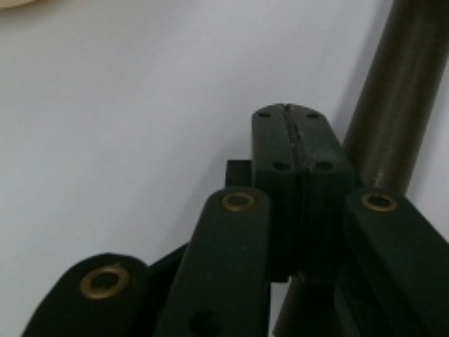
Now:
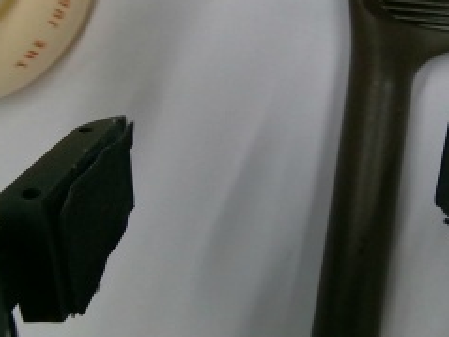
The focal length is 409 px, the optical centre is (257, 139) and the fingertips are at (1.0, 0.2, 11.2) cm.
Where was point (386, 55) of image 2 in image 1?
out of view
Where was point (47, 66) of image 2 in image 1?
out of view
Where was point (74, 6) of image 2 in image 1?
out of view
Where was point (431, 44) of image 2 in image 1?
out of view
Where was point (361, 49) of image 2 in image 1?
out of view
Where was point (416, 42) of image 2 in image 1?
out of view
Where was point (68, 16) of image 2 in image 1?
out of view
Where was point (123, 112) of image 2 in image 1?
[139, 43]
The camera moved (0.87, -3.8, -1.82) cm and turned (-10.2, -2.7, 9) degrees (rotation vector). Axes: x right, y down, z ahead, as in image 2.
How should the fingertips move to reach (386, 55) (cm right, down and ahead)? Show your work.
Match in image 1: out of view, so can't triangulate
Estimated depth ≈ 11.9 cm
Right of the camera = (x − centre x) × depth / focal length = (386 − 257) × 11.9 / 409 = 3.8 cm
Down from the camera = (y − centre y) × depth / focal length = (55 − 139) × 11.9 / 409 = -2.4 cm
From the fingertips = (right, down, depth) − fingertips = (3.8, -2.4, 11.9) − (1.0, 0.2, 11.2) = (2.8, -2.6, 0.7) cm
If I closed now, would that point be between the fingertips? no
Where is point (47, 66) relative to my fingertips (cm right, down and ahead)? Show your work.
Match in image 1: out of view, so can't triangulate
Estimated depth ≈ 14.1 cm
Right of the camera = (x − centre x) × depth / focal length = (47 − 257) × 14.1 / 409 = -7.2 cm
Down from the camera = (y − centre y) × depth / focal length = (66 − 139) × 14.1 / 409 = -2.5 cm
From the fingertips = (right, down, depth) − fingertips = (-7.2, -2.5, 14.1) − (1.0, 0.2, 11.2) = (-8.2, -2.7, 2.9) cm
If I closed now, would that point be between the fingertips? no
